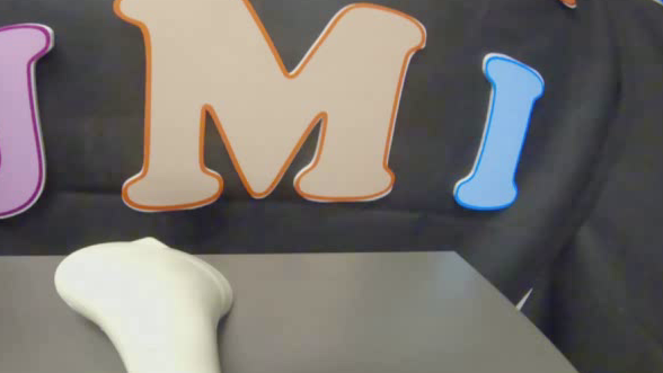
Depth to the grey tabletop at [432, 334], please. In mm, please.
258 mm.
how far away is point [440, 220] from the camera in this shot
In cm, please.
58.7 cm.
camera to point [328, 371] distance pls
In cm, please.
19.8 cm.
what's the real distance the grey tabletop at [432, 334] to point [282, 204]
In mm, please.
282 mm.
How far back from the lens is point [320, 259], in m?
0.340 m.
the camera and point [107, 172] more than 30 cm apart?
Yes.
